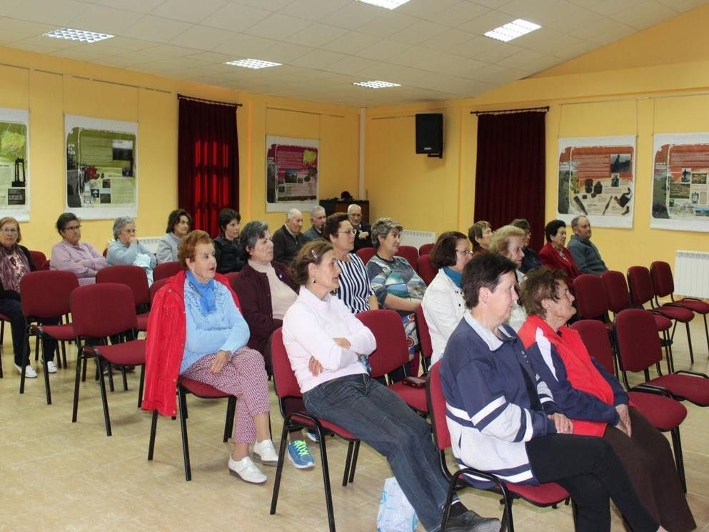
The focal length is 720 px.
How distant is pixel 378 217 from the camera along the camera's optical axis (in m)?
12.7

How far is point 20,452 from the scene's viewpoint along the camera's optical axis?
382cm

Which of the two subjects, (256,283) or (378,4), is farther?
(378,4)

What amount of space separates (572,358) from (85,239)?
24.0 ft

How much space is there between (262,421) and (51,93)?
20.8ft

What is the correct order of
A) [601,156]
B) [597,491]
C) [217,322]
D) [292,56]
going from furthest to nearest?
1. [601,156]
2. [292,56]
3. [217,322]
4. [597,491]

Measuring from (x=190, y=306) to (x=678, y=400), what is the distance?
259 centimetres

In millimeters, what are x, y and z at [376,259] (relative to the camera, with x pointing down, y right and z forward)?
(-43, 148, 4793)

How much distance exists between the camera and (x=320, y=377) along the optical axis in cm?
314

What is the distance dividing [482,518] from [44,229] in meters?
7.27

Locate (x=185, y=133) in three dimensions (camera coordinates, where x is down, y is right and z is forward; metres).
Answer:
(-1.83, -2.35, 9.95)

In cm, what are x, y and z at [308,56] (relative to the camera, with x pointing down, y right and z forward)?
(-248, -54, 847)

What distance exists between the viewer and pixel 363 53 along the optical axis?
8.53 metres

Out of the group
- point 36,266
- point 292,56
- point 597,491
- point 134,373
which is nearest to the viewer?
point 597,491

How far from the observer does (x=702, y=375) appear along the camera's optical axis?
3.81m

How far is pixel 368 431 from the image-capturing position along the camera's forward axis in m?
2.92

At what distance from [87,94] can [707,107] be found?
7659 millimetres

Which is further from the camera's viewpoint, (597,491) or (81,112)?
(81,112)

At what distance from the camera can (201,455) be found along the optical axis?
3.87 meters

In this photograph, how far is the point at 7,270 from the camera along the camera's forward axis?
5.61m

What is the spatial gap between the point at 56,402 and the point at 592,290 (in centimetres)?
399

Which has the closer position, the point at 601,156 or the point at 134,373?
the point at 134,373

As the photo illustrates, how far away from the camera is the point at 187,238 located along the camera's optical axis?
390cm
